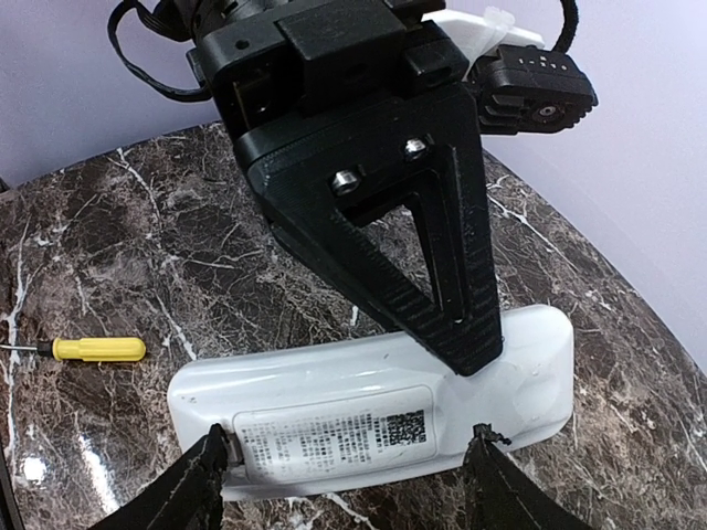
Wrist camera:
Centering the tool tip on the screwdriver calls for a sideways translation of 17.0 cm to the left.
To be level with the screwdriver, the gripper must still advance 14.2 cm.
